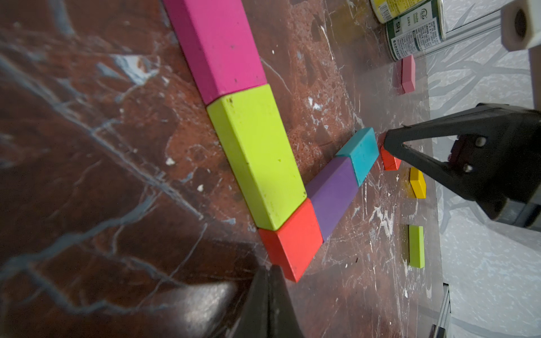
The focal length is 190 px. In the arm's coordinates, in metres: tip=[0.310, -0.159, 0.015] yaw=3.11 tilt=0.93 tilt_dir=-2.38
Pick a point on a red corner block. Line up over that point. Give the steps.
Red corner block: at (292, 239)
Going straight down, the gripper lands at: (261, 272)
Error right in the image ≈ 0.007 m
Error up in the image ≈ 0.017 m
Image right, in the arm's axes = (cos(yaw), sin(yaw)) = (cos(3.11), sin(3.11)) = (-1.000, 0.032)
Image up, in the arm's axes = (-sin(yaw), cos(yaw)) = (-0.032, -1.000)
Move = error right * image right + error up * image up = 0.007 * (-1.000, 0.032) + 0.017 * (-0.032, -1.000) = (-0.008, -0.017) m
Goal = tip + move = (0.310, -0.159) + (-0.008, -0.017) = (0.302, -0.176) m
Distance to move = sqrt((-0.008)^2 + (-0.017)^2) = 0.019 m
Lined up to begin with (within 0.02 m)? 0.019 < 0.02, so yes
